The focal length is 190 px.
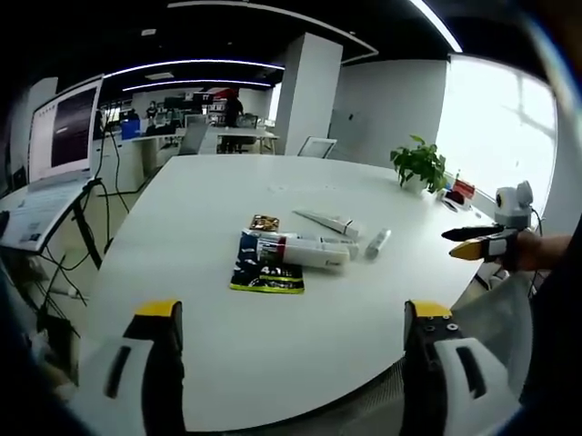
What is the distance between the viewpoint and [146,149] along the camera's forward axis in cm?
204.8

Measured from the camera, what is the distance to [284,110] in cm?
276.9

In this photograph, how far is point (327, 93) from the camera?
8.624 ft

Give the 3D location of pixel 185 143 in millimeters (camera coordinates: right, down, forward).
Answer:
(-1227, -838, 1796)

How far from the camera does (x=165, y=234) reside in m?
0.348

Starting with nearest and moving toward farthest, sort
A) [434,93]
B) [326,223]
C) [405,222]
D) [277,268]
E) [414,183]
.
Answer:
1. [277,268]
2. [326,223]
3. [405,222]
4. [414,183]
5. [434,93]

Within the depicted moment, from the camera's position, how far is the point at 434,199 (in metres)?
1.002

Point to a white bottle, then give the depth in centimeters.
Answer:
(305,252), 32.8 centimeters

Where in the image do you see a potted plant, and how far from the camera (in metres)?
(420,166), 0.871 metres

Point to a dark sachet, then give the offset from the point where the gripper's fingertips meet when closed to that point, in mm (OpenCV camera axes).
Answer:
(265, 274), offset (-46, 45, 184)

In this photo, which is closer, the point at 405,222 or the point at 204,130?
the point at 405,222

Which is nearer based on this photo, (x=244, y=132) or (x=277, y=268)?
(x=277, y=268)

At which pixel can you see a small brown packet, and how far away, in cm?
[265, 222], 45.6 cm

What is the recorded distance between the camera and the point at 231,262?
324 millimetres

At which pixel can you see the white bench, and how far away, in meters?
(200,210), 0.459 meters

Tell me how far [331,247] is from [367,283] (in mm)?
99

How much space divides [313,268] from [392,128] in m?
2.990

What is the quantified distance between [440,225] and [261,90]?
21.090ft

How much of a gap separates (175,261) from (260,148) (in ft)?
11.475

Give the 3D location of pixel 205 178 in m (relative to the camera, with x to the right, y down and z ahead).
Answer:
(-0.341, -0.148, 0.664)

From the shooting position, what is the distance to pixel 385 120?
2.559 metres

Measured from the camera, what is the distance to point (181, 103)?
371.2 centimetres

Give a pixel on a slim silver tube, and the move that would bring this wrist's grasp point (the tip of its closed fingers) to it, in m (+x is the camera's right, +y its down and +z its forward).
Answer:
(378, 242), offset (0.192, 0.005, 0.278)
